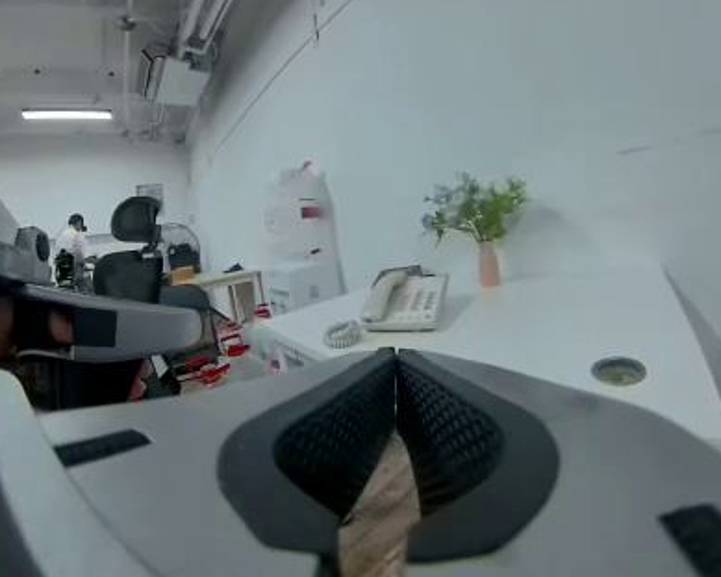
Prompt: Given 200 millimetres, is the spot at (362, 457) nearer the camera than that?
Response: Yes

Prompt: How long would a straight line from the spot at (503, 45) to the spot at (167, 292) be? Report lengths in millimetres. Leave out the unit.
Response: 2123

Prompt: whether the spot at (167, 292) is farther from the viewer than the spot at (536, 162)
Response: Yes

Prompt: Which sits closer to the camera, the spot at (584, 102) or the spot at (230, 375), in this frame?
Response: spot at (584, 102)

Prompt: Range to the spot at (649, 284)? Report lengths in millimetres. Leave out the unit.
Response: 440

Prompt: Range to the spot at (503, 45)? Report lengths in millimetres. Leave out the unit.
Response: 575

